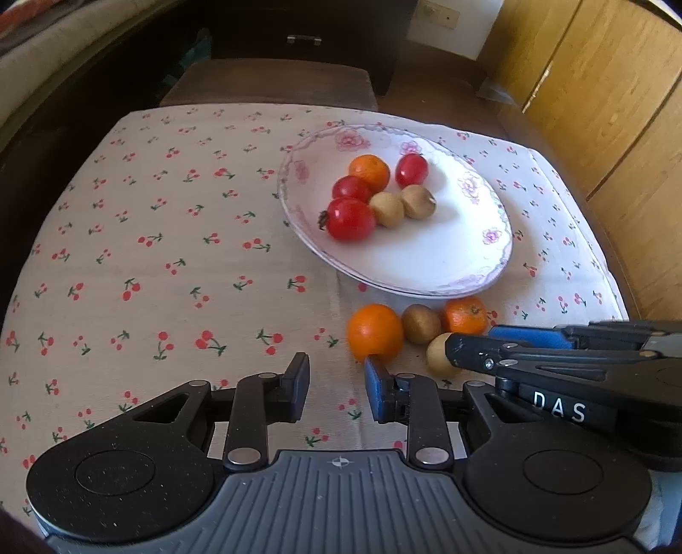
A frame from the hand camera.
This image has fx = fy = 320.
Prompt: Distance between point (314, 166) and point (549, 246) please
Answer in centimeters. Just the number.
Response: 24.4

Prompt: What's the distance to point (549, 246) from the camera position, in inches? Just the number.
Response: 10.8

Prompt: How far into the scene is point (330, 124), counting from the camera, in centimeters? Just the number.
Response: 30.8

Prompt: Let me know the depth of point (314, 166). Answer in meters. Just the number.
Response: 0.245

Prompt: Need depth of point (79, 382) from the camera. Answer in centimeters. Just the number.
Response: 14.0

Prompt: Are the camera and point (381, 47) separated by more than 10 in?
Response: yes

